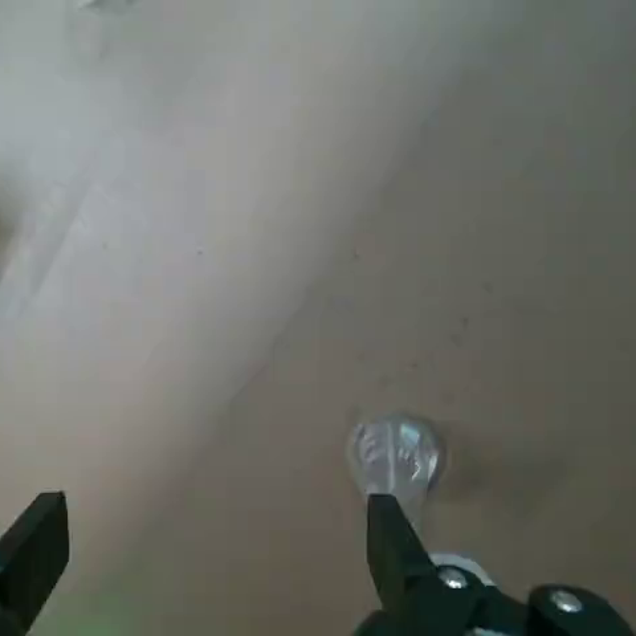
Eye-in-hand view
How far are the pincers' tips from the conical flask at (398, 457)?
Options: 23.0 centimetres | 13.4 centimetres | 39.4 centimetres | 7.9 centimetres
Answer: 39.4 centimetres
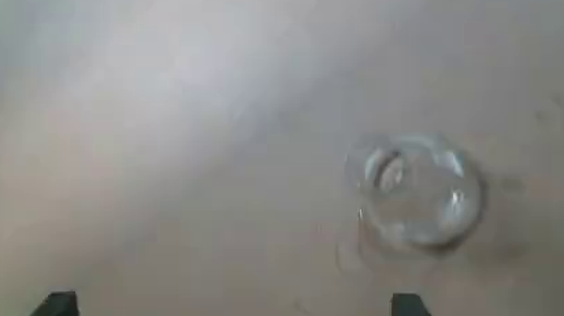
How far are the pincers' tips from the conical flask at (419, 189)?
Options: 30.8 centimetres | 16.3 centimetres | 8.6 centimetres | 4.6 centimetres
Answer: 30.8 centimetres
